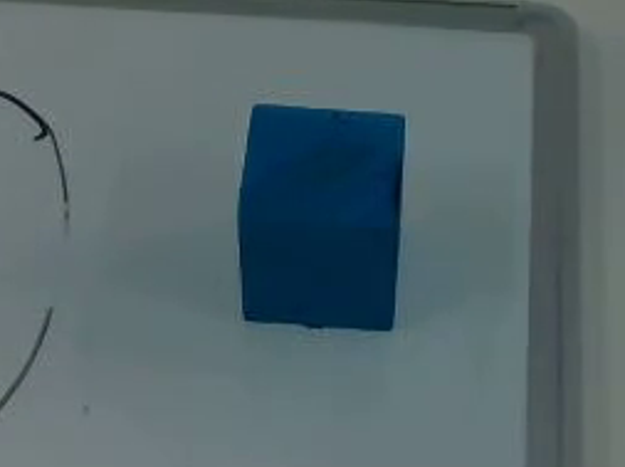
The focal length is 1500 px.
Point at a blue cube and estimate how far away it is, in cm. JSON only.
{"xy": [319, 179], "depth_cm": 45.2}
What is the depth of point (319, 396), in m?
0.460
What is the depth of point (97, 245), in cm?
50.1
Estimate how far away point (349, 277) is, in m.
0.459
